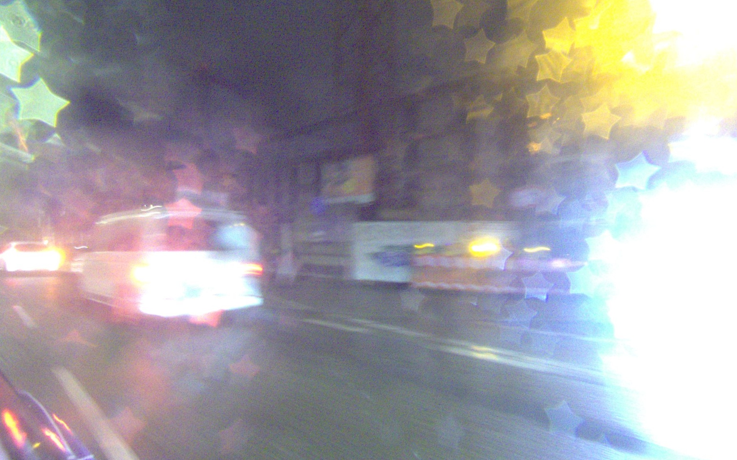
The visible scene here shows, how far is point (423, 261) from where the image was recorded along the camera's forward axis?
11169mm

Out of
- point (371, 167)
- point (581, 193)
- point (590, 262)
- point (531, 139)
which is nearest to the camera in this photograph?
point (590, 262)

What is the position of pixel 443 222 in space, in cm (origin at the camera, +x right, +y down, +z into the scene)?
(402, -39, 2132)

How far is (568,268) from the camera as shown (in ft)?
33.3

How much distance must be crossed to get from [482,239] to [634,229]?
5968 mm

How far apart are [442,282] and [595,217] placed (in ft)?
15.0

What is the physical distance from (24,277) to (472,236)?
57.5 ft

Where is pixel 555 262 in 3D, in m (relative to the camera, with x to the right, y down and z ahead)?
(4.81, 0.81, 10.20)

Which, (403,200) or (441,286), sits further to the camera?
(403,200)

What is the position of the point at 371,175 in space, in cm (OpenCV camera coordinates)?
(14, -224, 1690)

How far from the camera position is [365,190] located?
1707cm

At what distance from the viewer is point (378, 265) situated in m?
12.2

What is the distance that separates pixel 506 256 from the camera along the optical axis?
10.5m

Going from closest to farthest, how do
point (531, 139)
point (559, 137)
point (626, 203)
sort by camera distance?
point (626, 203) → point (531, 139) → point (559, 137)

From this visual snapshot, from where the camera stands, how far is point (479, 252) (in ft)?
35.2

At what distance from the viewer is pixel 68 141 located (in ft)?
101

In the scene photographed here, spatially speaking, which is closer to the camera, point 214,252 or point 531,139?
point 214,252

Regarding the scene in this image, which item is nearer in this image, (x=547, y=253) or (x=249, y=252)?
(x=249, y=252)

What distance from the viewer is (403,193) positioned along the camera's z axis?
23.1 meters

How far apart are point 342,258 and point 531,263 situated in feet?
25.0

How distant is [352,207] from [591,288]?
8518mm

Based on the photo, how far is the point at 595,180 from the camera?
10.9 meters

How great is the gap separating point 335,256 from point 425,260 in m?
5.80
